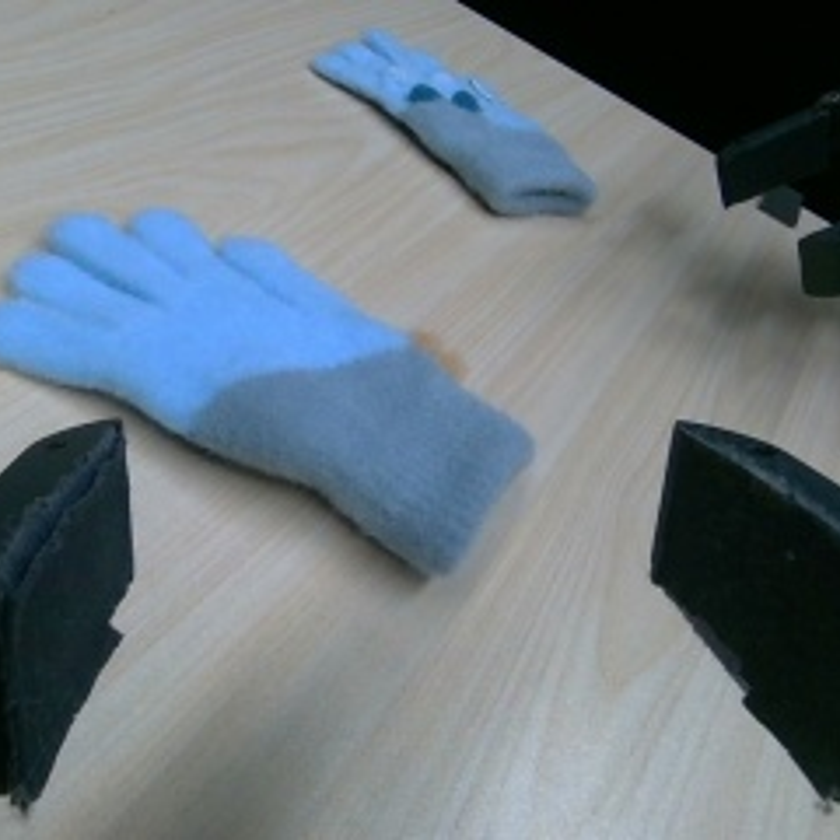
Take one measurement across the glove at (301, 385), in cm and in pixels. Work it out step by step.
Actual size ≈ 12.7 cm
Edge pixels: (36, 255), (504, 486)
Size in the image = √((504 − 36)² + (486 − 255)²) = 522 px
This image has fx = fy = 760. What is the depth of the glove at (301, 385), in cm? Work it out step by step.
Distance = focal length × actual size ÷ size in the image = 760 × 12.7 ÷ 522 = 18.5 cm
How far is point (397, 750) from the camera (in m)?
0.140
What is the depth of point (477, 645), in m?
0.161
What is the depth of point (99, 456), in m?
0.087
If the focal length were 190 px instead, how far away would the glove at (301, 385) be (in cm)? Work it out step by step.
Distance = focal length × actual size ÷ size in the image = 190 × 12.7 ÷ 522 = 4.6 cm
